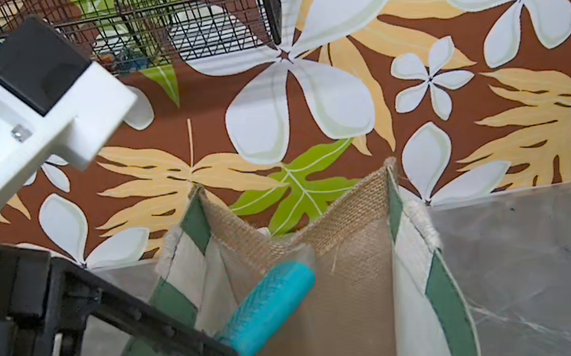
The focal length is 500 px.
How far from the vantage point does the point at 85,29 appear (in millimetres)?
573

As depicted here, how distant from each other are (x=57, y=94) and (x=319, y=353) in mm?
236

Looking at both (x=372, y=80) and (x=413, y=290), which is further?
(x=372, y=80)

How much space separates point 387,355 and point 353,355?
1.21 inches

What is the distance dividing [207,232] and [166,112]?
32.4cm

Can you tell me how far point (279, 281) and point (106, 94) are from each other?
10.4 centimetres

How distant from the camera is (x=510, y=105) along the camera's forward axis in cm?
61.9

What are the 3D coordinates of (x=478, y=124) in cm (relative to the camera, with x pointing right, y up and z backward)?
(25.0, 6.3, -63.1)

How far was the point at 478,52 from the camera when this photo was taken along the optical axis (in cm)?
58.8

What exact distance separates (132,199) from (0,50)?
526 mm

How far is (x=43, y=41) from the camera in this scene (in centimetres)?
18.6

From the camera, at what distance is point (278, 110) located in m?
0.63

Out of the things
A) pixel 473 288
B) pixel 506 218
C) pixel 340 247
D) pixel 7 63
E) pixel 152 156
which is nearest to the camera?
pixel 7 63

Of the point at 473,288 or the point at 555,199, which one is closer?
the point at 473,288

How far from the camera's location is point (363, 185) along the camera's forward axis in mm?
312

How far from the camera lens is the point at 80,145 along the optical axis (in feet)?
0.61

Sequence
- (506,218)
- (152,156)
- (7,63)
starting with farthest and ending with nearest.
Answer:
(152,156)
(506,218)
(7,63)

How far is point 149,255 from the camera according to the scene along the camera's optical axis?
28.95 inches

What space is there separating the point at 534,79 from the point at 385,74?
184 millimetres

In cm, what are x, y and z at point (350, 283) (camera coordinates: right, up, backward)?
(4.4, -6.7, -32.7)

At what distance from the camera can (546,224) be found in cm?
58.1

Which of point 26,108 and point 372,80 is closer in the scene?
point 26,108

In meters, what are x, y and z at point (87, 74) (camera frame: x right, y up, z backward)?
(-0.072, 0.035, -0.191)
